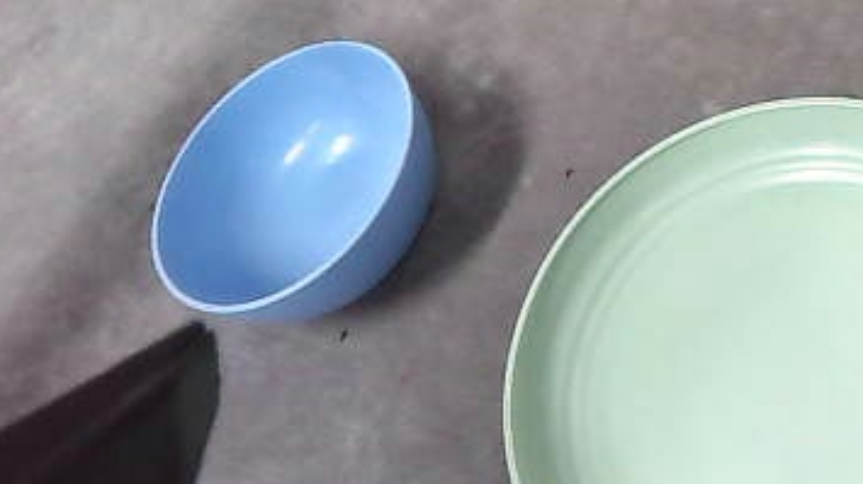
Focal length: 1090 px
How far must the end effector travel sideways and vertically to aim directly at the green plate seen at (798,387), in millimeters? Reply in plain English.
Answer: Move the gripper 75 millimetres right and 156 millimetres down.
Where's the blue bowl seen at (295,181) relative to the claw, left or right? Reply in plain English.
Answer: Should be left.
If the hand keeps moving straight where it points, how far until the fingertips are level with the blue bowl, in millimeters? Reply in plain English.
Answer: About 379 millimetres along the axis.
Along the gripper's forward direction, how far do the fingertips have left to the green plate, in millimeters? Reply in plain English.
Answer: Close to 205 millimetres.
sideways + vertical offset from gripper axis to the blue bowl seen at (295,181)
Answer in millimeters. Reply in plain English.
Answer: The in-plane displacement from the gripper axis to the blue bowl seen at (295,181) amounts to 137 millimetres left and 162 millimetres down.
